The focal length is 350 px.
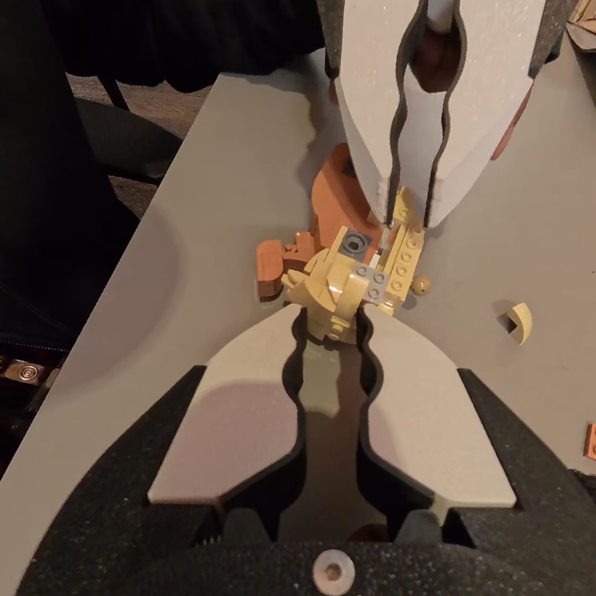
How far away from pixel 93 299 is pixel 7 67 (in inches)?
5.18

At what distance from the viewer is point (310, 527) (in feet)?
0.442

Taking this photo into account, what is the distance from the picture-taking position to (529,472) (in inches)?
2.38

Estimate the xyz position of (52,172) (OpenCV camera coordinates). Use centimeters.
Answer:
(-14.6, -7.3, 23.9)

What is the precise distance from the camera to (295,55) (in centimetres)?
31.0

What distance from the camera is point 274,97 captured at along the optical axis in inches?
11.52

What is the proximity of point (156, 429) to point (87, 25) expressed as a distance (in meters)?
0.332

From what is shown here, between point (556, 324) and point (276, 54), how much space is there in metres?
0.280

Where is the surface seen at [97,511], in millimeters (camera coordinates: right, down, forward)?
(-34, 38, 60)

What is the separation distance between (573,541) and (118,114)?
53.6cm

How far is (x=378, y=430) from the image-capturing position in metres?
0.072

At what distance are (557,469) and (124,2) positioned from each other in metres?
0.369

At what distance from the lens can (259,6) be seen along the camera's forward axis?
267mm

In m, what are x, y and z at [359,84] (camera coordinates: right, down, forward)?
(0.024, -0.077, 0.137)

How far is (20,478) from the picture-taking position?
15.7cm

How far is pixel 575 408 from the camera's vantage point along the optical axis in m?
0.149

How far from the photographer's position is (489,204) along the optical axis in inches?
8.70

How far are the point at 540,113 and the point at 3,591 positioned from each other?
16.36 inches
